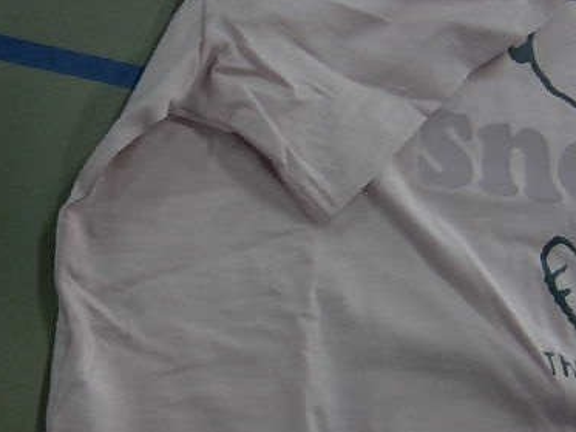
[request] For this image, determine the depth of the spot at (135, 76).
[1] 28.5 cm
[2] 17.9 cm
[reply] [1] 28.5 cm
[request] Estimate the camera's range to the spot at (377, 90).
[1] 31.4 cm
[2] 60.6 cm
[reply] [1] 31.4 cm
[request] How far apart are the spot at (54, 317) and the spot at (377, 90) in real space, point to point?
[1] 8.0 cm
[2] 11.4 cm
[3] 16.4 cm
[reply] [3] 16.4 cm
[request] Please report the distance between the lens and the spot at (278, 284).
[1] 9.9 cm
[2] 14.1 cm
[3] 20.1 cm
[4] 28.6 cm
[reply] [4] 28.6 cm
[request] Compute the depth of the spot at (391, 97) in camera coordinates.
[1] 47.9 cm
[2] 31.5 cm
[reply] [2] 31.5 cm
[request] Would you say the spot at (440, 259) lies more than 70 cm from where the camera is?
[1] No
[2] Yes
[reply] [1] No
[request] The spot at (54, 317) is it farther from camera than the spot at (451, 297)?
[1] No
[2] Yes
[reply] [1] No
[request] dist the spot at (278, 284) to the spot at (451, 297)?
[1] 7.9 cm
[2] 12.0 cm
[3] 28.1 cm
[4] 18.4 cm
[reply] [1] 7.9 cm
